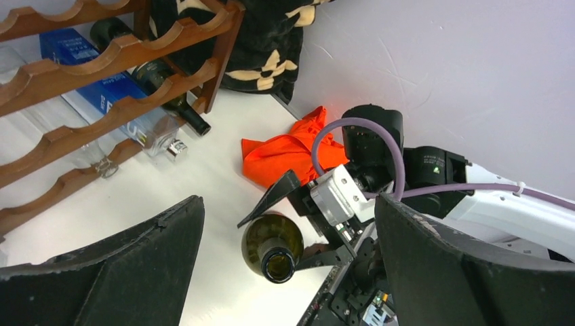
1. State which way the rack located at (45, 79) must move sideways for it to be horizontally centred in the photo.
right
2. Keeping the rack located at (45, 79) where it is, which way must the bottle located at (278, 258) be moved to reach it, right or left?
left
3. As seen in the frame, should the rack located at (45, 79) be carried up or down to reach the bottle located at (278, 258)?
down
